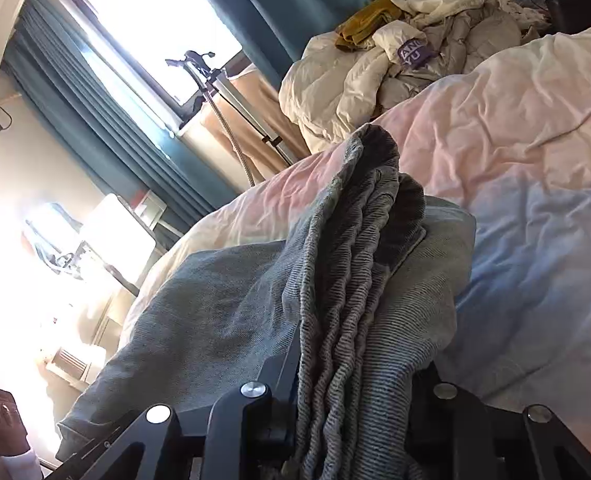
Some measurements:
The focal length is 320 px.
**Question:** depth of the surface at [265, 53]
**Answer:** around 1.26 m

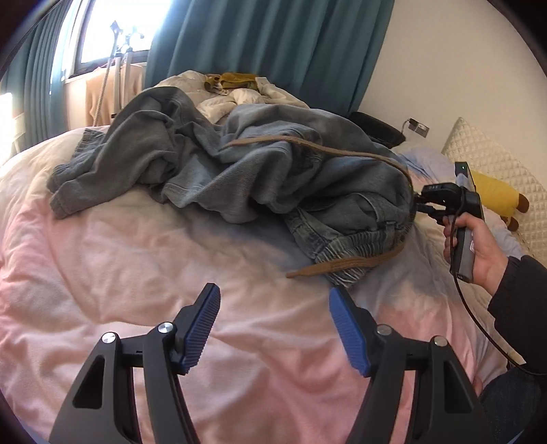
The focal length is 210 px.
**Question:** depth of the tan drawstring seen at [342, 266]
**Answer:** around 0.20 m

